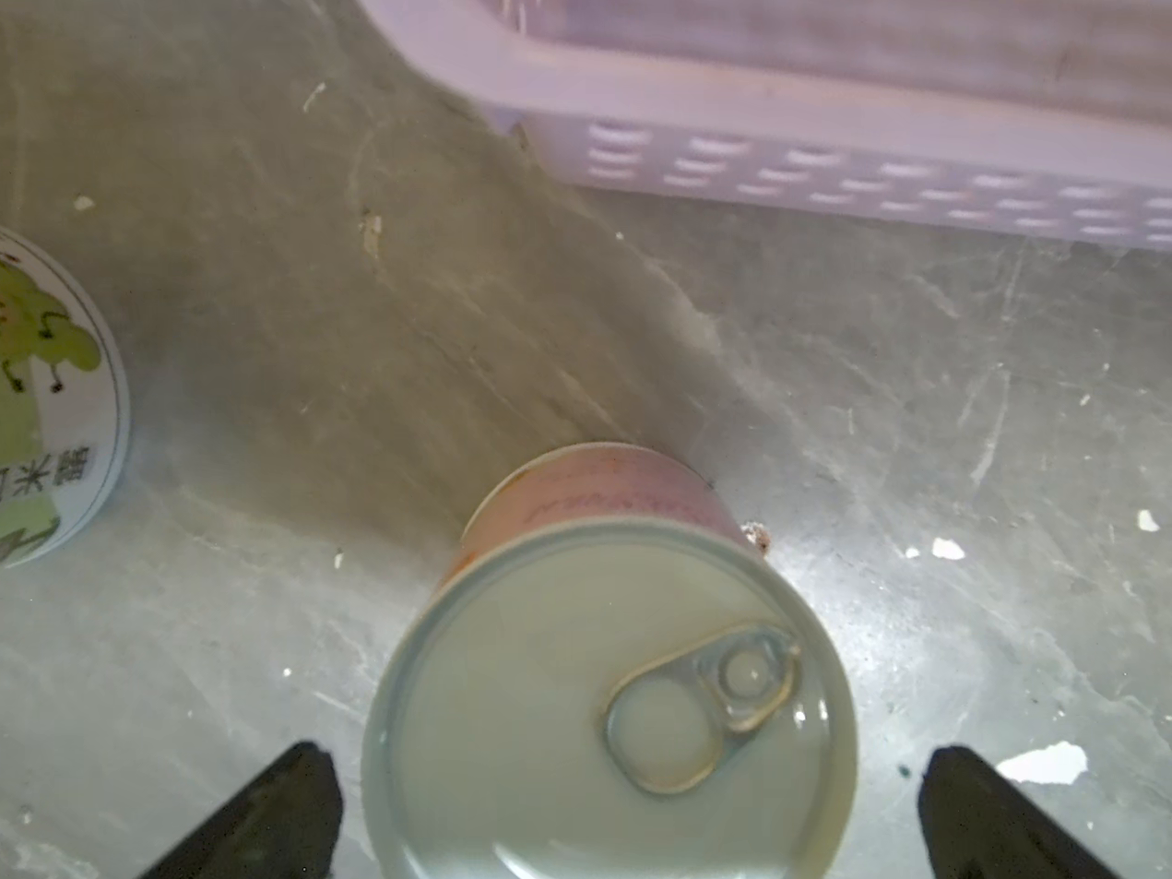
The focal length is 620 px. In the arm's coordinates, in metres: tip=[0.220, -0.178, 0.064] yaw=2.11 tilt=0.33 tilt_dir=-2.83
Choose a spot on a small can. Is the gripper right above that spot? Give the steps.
Small can: at (611, 736)
Going straight down, the gripper lands at: (617, 769)
Gap right in the image ~ -0.001 m
Gap up in the image ~ 0.005 m
Image right, in the arm's axes = (cos(yaw), sin(yaw)) = (cos(2.11), sin(2.11)) = (-0.513, 0.858)
Image up, in the arm's axes = (-sin(yaw), cos(yaw)) = (-0.858, -0.513)
Move = gap right * image right + gap up * image up = -0.001 * (-0.513, 0.858) + 0.005 * (-0.858, -0.513) = (-0.004, -0.003) m
New position = tip + move = (0.220, -0.178) + (-0.004, -0.003) = (0.216, -0.181) m
Distance to move = sqrt((-0.004)**2 + (-0.003)**2) = 0.005 m
Lined up (within 0.02 m)? 0.005 < 0.02, so yes
